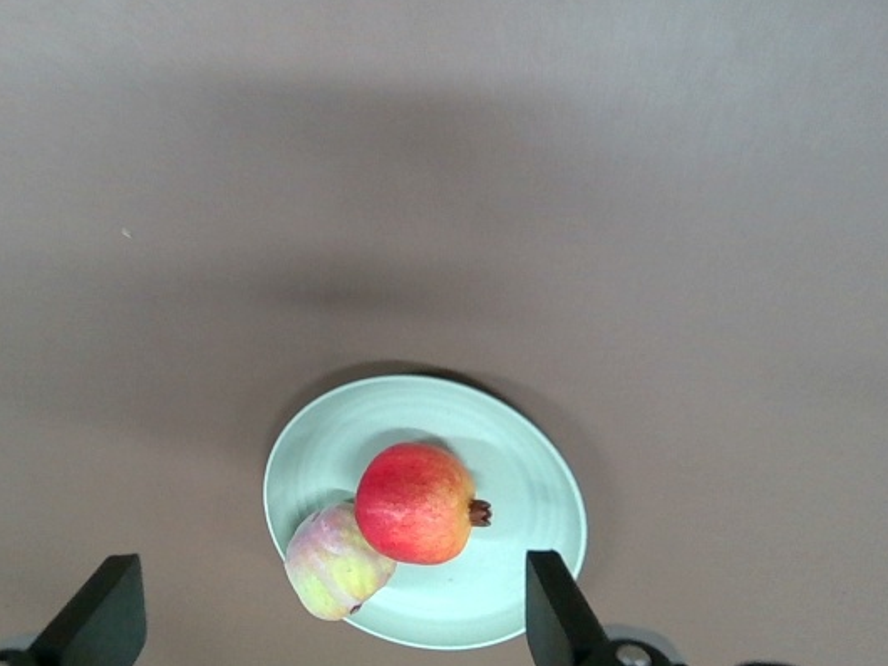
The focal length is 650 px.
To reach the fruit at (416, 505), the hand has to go right.
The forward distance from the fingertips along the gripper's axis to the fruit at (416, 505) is 21 cm.
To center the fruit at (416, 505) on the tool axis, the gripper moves 4 cm to the right and 7 cm down.
